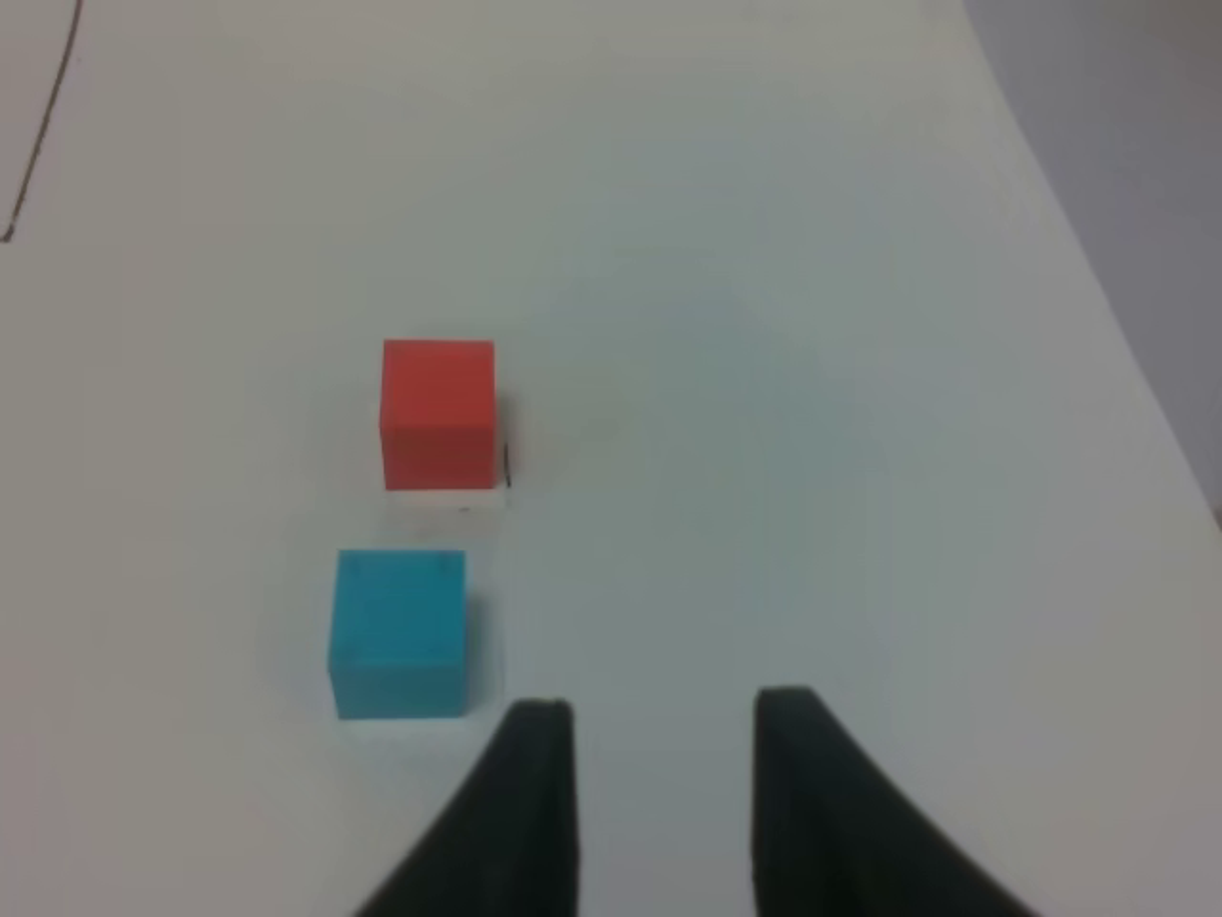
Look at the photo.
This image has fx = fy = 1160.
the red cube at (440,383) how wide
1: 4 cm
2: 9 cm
1: 4 cm
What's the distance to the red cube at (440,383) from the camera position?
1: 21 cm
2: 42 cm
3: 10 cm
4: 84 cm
2: 42 cm
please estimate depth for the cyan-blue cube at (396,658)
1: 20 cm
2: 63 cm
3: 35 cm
3: 35 cm
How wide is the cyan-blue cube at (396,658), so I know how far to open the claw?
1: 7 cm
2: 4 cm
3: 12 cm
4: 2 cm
2: 4 cm
